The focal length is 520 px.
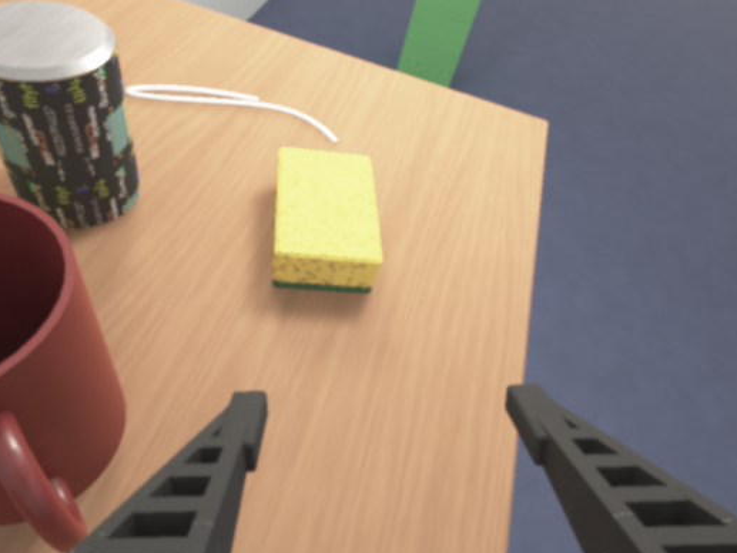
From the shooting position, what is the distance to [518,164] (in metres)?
0.461

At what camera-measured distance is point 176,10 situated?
50.8cm

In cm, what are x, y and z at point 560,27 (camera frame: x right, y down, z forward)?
(89.6, -116.9, 251.3)

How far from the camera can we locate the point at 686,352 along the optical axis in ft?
4.503

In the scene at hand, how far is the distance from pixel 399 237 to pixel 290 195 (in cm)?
8.9

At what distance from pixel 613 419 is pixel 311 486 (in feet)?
3.695

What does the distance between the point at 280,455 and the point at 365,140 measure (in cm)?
27.6

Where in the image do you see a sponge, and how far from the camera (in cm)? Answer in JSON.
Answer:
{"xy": [325, 223], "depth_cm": 32.0}

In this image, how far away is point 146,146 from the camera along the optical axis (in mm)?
378

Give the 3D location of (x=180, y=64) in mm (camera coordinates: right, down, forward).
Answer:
(-168, -188, 452)

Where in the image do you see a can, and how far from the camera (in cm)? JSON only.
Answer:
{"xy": [54, 107], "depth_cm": 25.0}

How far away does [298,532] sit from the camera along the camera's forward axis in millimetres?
238

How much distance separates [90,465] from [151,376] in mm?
58

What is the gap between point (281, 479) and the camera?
0.251 meters

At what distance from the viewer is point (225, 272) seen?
322 mm

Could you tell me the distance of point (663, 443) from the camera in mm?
1184
